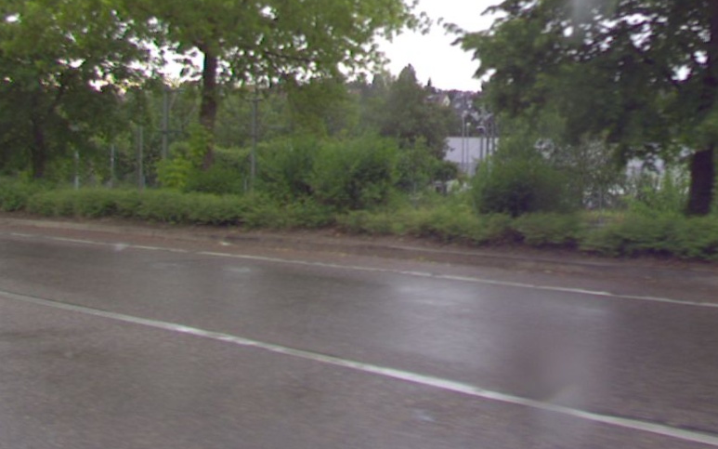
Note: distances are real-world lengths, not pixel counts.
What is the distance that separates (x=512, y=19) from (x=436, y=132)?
65.6m

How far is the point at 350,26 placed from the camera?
65.7 feet

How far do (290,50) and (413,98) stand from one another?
193ft

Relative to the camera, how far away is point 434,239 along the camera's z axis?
12453mm

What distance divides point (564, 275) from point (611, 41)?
3.96 meters

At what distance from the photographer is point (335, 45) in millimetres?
19265

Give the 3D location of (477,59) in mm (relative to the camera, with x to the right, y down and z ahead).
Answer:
(1624, -2170, 12380)

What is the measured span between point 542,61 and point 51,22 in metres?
9.68

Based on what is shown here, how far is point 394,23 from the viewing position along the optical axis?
18635 millimetres

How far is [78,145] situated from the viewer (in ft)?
78.7

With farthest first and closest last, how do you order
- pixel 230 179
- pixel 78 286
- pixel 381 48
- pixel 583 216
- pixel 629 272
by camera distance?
1. pixel 381 48
2. pixel 230 179
3. pixel 583 216
4. pixel 78 286
5. pixel 629 272

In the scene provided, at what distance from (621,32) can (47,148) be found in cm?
1714

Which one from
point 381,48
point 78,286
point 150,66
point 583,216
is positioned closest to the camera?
point 78,286

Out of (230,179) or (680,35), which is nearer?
(680,35)

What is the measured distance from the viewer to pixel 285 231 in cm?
1475

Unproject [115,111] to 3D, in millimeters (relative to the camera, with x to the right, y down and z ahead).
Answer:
(-6596, -3111, 26900)

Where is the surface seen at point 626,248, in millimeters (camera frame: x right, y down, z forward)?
(3076, 281, 10382)

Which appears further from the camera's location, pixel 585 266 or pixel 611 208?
pixel 611 208

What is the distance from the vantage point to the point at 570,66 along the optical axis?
10.5 meters

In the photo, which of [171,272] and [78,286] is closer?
[78,286]

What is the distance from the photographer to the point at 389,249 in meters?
12.3

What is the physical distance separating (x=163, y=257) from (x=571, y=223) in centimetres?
532

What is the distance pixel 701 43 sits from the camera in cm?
1087
